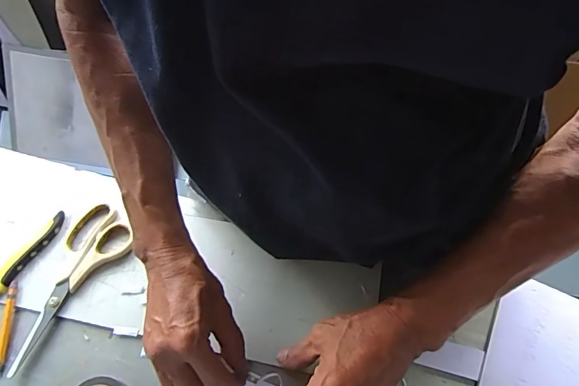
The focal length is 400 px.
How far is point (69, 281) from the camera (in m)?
0.440
